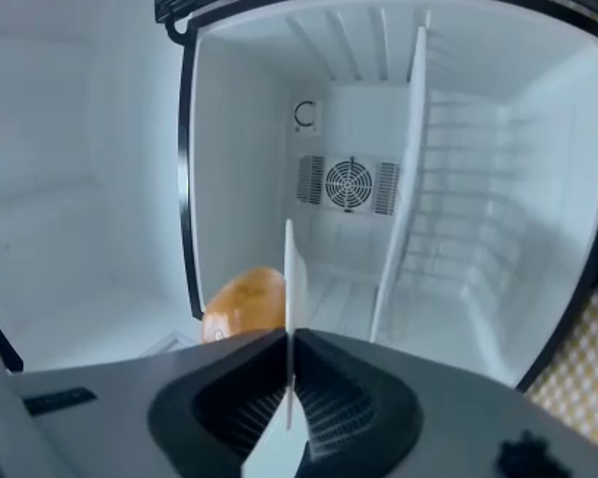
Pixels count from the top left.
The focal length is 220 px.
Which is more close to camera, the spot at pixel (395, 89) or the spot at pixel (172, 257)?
Should be the spot at pixel (395, 89).
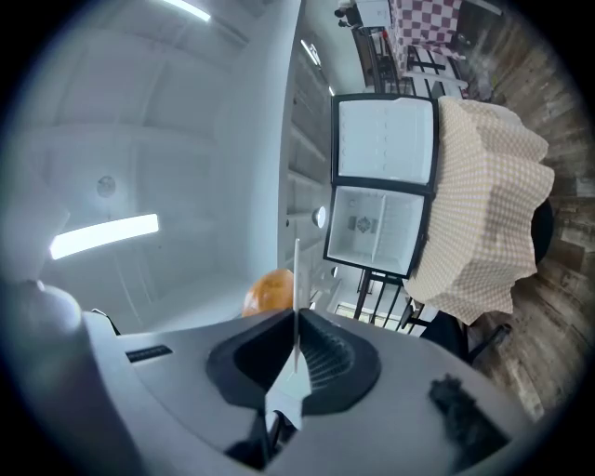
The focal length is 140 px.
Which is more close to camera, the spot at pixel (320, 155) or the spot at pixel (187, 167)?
Should be the spot at pixel (187, 167).
